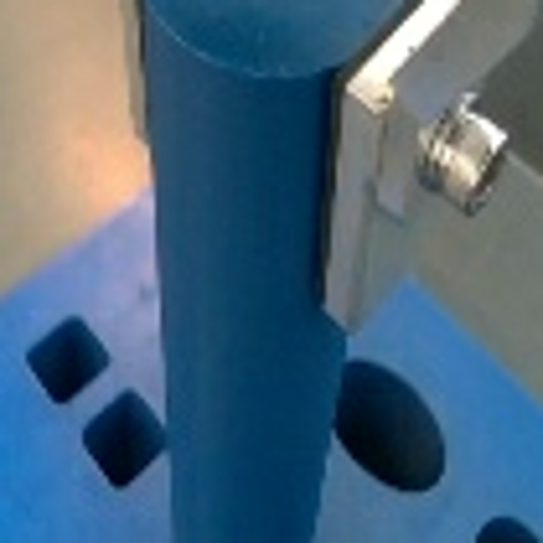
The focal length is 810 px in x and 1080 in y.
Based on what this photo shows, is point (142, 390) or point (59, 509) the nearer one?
point (59, 509)

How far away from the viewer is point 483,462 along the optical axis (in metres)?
0.262

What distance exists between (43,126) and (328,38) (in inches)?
12.46

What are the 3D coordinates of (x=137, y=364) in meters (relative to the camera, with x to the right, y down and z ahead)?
(-0.046, 0.024, 0.273)

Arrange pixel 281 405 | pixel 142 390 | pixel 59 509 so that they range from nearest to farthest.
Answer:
pixel 281 405 < pixel 59 509 < pixel 142 390

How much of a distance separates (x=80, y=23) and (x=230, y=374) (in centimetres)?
33.9

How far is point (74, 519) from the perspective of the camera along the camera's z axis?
241mm

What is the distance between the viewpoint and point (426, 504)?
25.3cm

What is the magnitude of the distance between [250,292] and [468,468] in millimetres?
150

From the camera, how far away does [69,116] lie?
40.9 cm

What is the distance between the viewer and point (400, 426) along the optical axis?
288 mm

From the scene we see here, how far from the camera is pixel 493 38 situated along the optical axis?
112mm

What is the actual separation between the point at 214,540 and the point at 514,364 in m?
0.202

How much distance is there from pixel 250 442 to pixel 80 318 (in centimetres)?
14.1

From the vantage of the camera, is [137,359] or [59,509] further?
[137,359]

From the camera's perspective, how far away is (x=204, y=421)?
0.158 meters

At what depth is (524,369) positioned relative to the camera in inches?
13.61

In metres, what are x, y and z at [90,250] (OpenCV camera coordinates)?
(-0.067, -0.006, 0.298)

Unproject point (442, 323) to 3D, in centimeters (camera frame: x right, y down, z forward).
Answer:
(6.0, 1.4, 29.1)

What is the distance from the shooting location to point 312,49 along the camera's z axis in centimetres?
11.3

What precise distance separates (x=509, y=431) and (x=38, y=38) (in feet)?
0.981

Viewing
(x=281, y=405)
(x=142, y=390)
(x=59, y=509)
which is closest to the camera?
(x=281, y=405)
